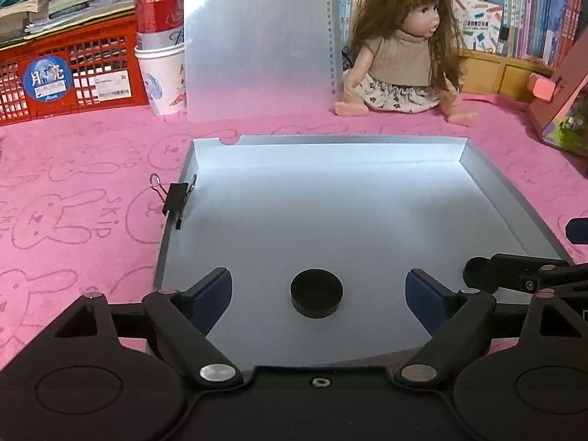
Operator: In a mirror-image copy of this photo, is the round black disc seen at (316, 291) to the left or right of the black binder clip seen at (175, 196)?
Robot: left
Operator: The black binder clip would fall on which page of a book spread, left or right, if the image is printed as-is?
Robot: left
